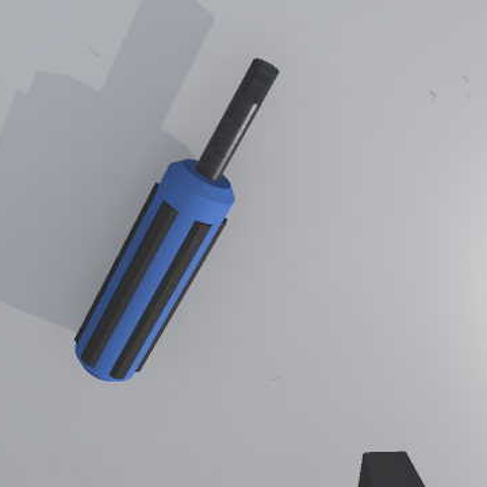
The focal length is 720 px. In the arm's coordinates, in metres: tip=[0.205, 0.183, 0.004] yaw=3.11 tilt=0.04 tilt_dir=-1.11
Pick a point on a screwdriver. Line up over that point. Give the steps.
Screwdriver: at (168, 245)
Going straight down, the gripper lands at: (175, 284)
Offset right in the picture ~ -0.001 m
Offset up in the picture ~ 0.013 m
Picture right, in the arm's axes = (cos(yaw), sin(yaw)) = (cos(3.11), sin(3.11)) = (-1.000, 0.032)
Picture up, in the arm's axes = (-sin(yaw), cos(yaw)) = (-0.032, -1.000)
Move = offset right * picture right + offset up * picture up = -0.001 * (-1.000, 0.032) + 0.013 * (-0.032, -1.000) = (0.001, -0.013) m
Goal = tip + move = (0.205, 0.183) + (0.001, -0.013) = (0.206, 0.170) m
Length of the move = sqrt(0.001**2 + (-0.013)**2) = 0.013 m
Lined up already (within 0.02 m)? 0.013 < 0.02, so yes
